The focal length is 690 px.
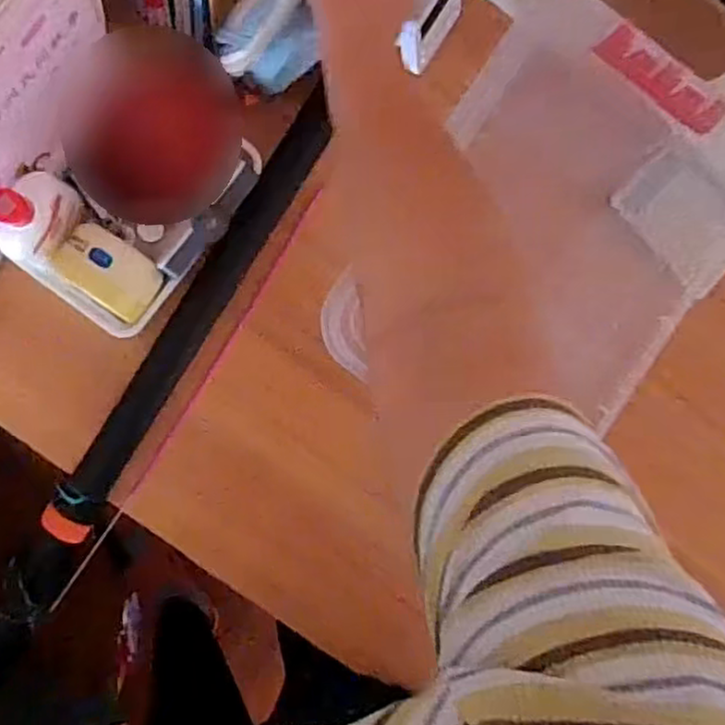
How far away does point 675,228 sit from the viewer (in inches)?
27.61

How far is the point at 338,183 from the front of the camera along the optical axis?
628 millimetres

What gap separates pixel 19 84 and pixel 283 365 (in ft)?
1.058

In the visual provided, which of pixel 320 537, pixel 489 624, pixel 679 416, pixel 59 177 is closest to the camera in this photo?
pixel 489 624

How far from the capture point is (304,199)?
0.618 m

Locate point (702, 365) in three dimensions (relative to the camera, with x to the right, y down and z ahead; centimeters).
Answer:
(33.0, 0.2, 75.0)

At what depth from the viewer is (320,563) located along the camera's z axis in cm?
65.1

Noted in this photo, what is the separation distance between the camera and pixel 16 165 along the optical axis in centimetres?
48.8

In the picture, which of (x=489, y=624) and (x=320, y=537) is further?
(x=320, y=537)

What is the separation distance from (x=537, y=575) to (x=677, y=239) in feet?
1.822

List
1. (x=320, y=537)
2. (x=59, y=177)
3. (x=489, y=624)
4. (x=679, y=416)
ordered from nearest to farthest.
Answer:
1. (x=489, y=624)
2. (x=59, y=177)
3. (x=320, y=537)
4. (x=679, y=416)

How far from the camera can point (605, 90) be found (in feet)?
2.059

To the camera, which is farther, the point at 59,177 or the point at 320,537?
the point at 320,537

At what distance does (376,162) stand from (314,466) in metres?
0.289

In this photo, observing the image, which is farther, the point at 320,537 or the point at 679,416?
the point at 679,416

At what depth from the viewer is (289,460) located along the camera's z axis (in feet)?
2.118

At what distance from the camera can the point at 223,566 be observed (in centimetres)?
62.7

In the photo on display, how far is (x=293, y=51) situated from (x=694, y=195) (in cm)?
40.3

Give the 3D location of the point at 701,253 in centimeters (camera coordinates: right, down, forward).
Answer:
(31.3, -10.4, 71.0)

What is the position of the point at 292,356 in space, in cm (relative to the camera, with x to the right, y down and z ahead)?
(-7.1, -0.6, 64.4)

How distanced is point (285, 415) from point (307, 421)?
0.069 ft

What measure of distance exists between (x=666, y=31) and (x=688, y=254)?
203mm

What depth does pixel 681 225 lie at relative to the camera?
0.702 meters
